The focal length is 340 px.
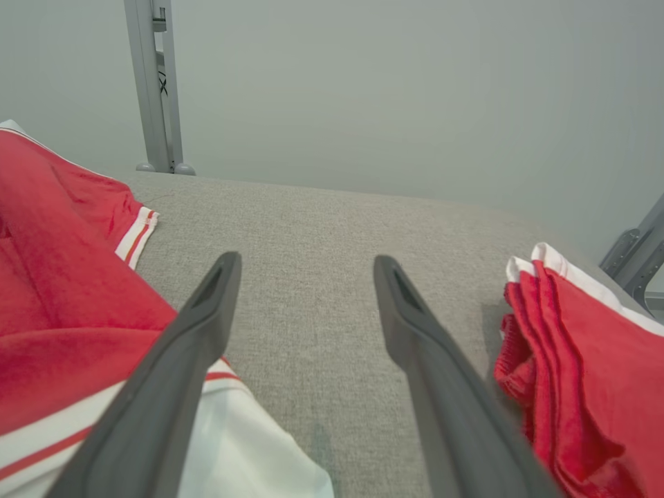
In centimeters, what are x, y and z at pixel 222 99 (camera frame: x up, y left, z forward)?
(26.6, 19.5, 58.9)

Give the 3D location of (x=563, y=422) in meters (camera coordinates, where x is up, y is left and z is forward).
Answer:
(-0.071, -0.095, 0.143)

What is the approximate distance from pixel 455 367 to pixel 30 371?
158mm

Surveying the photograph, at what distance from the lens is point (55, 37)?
1.637ft

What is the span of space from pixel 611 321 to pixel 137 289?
0.262 m

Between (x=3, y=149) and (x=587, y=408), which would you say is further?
(x=3, y=149)

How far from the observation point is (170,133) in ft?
2.017

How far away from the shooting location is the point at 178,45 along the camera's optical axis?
53.8 cm

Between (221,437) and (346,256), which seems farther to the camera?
(346,256)

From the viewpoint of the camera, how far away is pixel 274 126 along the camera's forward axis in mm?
621

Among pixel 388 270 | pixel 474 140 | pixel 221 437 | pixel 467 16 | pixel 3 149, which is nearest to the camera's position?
pixel 388 270

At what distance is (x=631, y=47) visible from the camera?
57.6cm

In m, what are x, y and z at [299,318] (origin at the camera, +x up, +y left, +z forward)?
(-0.042, 0.020, 0.205)

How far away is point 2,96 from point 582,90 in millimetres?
1019

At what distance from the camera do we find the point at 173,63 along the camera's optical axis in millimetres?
552

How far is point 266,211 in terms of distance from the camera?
311 millimetres

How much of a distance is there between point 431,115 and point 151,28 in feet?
1.624

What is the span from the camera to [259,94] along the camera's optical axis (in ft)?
1.932

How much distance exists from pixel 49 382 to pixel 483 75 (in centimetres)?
69.2

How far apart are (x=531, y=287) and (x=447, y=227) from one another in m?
0.149

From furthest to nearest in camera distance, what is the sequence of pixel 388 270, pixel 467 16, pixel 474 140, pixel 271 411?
1. pixel 474 140
2. pixel 467 16
3. pixel 271 411
4. pixel 388 270

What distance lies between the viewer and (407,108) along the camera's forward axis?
0.617m

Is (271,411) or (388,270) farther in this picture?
(271,411)
